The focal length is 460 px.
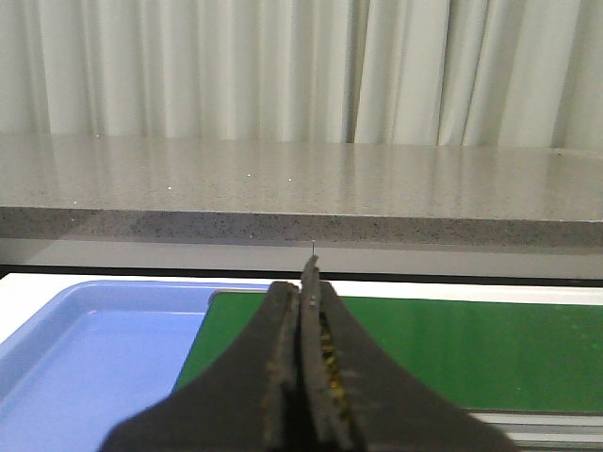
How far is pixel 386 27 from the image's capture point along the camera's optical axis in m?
1.129

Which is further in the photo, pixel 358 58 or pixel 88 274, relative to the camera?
pixel 358 58

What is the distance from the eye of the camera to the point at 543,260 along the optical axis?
63.7 cm

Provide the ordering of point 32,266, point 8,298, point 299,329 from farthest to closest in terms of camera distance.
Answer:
point 32,266 → point 8,298 → point 299,329

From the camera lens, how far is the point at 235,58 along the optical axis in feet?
3.745

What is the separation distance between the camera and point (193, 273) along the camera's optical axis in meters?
0.652

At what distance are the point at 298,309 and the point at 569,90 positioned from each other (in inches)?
51.39

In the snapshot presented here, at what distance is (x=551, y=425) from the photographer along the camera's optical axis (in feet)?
0.993

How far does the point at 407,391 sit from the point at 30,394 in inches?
17.20

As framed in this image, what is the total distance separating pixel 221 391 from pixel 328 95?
115.3 cm

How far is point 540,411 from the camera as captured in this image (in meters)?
0.305

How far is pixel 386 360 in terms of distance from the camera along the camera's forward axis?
0.080m

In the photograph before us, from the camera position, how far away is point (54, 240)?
633 mm

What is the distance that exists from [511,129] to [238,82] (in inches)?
28.14

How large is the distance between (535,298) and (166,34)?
975 millimetres

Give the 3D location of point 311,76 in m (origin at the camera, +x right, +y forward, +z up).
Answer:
(0.023, 1.185, 0.329)

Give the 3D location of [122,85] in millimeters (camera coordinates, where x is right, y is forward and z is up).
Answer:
(-442, 1140, 294)

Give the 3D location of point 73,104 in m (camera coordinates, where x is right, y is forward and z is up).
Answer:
(-0.563, 1.149, 0.249)

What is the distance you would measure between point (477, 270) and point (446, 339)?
28.9 cm

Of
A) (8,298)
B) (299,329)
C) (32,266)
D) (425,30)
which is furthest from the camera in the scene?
(425,30)

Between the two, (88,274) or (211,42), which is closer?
(88,274)

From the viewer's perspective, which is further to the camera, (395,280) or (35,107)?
(35,107)

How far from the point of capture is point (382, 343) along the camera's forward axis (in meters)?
0.376
